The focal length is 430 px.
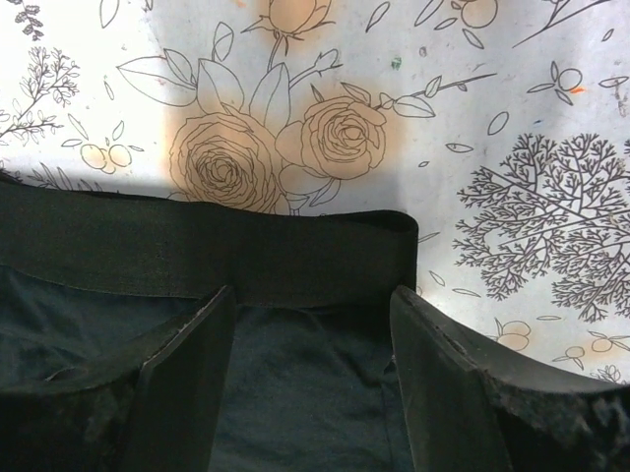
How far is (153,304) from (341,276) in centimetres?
7.9

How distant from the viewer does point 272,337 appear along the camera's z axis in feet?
0.55

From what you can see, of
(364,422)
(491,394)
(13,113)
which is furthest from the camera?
(364,422)

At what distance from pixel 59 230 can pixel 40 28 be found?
70mm

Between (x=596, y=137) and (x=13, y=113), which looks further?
(x=13, y=113)

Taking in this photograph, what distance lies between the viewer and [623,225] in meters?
0.13

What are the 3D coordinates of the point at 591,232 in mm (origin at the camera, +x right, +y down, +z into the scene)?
(86, -1, 132)

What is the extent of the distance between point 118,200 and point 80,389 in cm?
10.7

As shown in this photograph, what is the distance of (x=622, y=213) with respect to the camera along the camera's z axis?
0.13 metres

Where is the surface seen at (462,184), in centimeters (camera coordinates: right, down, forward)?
(4.5, -1.6, 13.1)

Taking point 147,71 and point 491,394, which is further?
point 147,71

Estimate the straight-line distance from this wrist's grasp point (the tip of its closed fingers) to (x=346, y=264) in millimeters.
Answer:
16

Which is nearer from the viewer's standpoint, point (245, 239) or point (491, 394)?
point (491, 394)

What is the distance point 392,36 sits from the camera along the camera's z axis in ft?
0.38

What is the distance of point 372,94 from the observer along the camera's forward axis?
0.12 metres

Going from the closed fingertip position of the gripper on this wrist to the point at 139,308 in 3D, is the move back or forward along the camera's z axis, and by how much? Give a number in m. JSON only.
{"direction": "forward", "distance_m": 0.023}

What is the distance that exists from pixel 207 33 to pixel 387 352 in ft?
0.42

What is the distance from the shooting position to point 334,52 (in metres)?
0.12

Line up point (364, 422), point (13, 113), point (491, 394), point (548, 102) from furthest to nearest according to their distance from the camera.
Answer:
point (364, 422) > point (13, 113) > point (548, 102) > point (491, 394)

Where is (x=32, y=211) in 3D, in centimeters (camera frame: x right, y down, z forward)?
(-10.6, -0.9, 15.8)

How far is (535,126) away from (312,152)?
0.07 metres

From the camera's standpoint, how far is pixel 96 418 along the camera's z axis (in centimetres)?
5.7

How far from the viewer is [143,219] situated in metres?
0.15

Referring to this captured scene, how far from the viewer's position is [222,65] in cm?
12.5

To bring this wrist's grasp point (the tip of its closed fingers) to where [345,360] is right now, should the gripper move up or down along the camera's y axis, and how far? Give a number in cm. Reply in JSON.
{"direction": "down", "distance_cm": 2.9}

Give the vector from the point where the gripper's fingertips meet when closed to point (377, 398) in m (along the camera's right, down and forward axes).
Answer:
(0.028, 0.048, 0.029)

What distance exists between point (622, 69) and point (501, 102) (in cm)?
3.0
